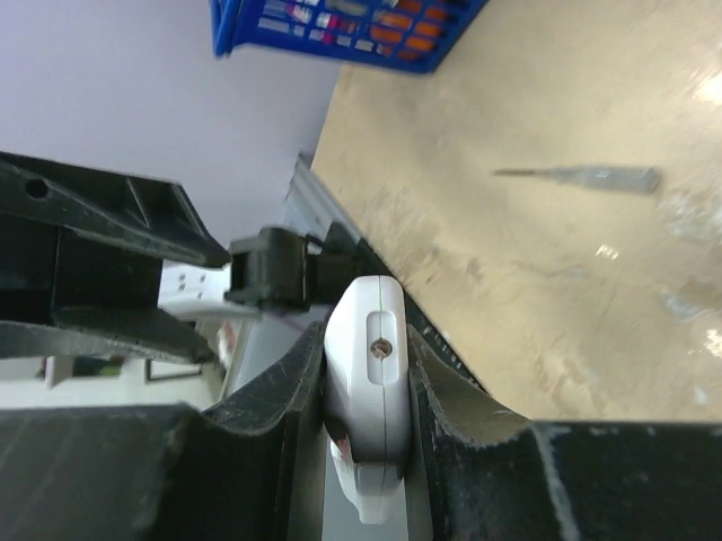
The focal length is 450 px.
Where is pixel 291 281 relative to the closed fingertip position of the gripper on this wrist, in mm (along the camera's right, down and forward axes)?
(-77, -14, 293)

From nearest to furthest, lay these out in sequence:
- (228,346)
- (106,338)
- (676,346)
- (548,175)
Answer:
(106,338)
(676,346)
(548,175)
(228,346)

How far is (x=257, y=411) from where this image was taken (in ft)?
0.244

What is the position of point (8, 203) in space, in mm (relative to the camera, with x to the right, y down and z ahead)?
(-144, -29, 175)

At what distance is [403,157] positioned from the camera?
480 millimetres

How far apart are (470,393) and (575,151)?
0.883 ft

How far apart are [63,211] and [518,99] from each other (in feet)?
1.034

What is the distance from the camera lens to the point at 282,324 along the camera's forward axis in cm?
74.4

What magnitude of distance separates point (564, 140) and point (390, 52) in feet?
0.618

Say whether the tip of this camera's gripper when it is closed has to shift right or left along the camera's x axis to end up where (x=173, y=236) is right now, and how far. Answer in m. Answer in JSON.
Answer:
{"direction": "left", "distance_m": 0.081}

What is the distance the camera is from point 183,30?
21.96 inches

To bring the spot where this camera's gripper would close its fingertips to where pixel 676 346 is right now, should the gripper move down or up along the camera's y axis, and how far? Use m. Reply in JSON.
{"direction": "down", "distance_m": 0.020}

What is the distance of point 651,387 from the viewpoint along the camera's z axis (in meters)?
0.251

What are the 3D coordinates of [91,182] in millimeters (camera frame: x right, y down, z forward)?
(-127, -44, 201)

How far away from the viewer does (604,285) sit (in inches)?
10.96

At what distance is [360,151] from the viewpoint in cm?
56.3

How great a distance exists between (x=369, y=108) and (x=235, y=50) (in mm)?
210

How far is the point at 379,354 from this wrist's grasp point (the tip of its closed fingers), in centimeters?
4.6

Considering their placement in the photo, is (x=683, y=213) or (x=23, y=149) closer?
(x=683, y=213)

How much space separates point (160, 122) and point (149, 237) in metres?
0.518

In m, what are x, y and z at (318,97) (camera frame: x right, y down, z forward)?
(-0.078, -0.274, 0.673)

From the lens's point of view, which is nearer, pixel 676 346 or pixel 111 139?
pixel 676 346

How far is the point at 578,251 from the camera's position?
0.295 m

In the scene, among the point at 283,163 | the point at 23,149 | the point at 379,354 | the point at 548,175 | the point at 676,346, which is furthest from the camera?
the point at 283,163

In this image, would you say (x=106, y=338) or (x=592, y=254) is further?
(x=592, y=254)

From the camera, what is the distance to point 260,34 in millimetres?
348

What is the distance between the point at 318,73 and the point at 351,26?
0.995 feet
